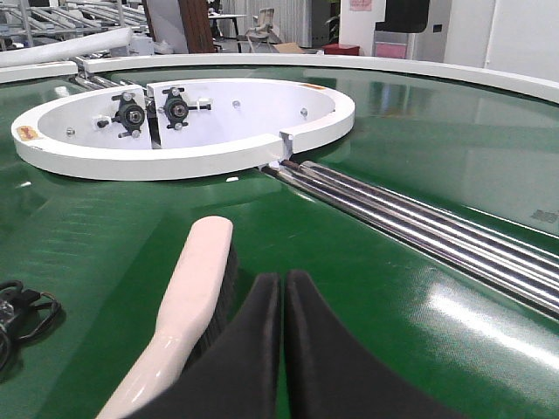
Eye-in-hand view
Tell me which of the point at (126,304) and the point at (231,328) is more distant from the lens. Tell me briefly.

That's the point at (126,304).

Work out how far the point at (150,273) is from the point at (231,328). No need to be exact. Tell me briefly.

About 348 millimetres, straight-line.

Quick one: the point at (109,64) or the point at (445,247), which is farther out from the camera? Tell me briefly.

That's the point at (109,64).

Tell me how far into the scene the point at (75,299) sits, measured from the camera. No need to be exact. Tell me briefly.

378 millimetres.

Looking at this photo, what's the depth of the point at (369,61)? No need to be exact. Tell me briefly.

Close to 1487 millimetres.

